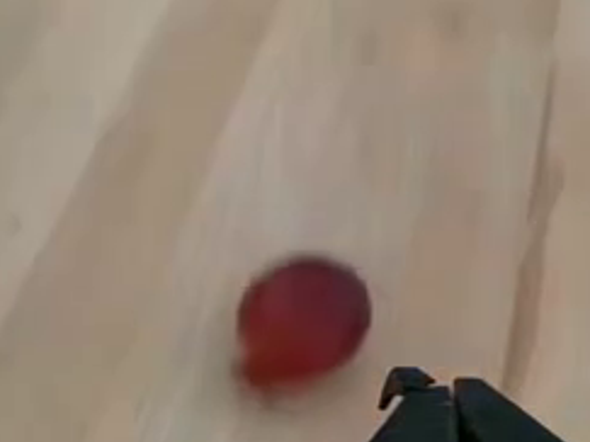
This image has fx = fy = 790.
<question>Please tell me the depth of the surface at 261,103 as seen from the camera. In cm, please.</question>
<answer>Approx. 36.2 centimeters.</answer>
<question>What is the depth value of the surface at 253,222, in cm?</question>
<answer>Approx. 32.7 centimeters.</answer>
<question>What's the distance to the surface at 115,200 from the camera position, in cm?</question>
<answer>Approx. 32.8 centimeters.</answer>
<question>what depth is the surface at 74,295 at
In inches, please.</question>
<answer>Approx. 12.0 inches.</answer>
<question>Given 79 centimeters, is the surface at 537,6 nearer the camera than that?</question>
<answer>Yes.</answer>
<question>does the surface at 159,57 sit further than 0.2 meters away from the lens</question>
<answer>Yes.</answer>
